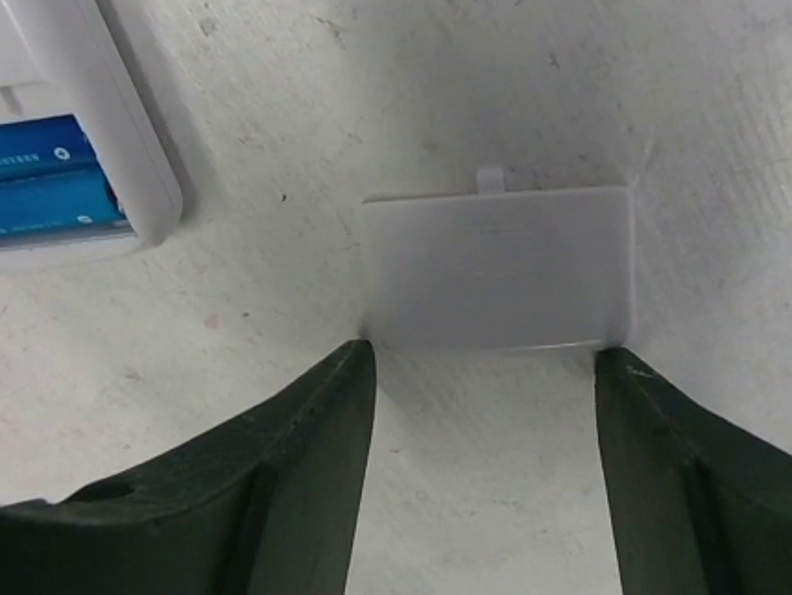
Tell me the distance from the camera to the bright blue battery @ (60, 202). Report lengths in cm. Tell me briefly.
Approximately 11.9 centimeters.
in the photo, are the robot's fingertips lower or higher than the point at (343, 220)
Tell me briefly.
In the photo, the robot's fingertips appear lower than the point at (343, 220).
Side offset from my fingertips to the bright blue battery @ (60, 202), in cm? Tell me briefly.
Should be 6.9 centimeters to the left.
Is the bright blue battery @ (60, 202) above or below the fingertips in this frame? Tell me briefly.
The bright blue battery @ (60, 202) appears above the fingertips in the frame.
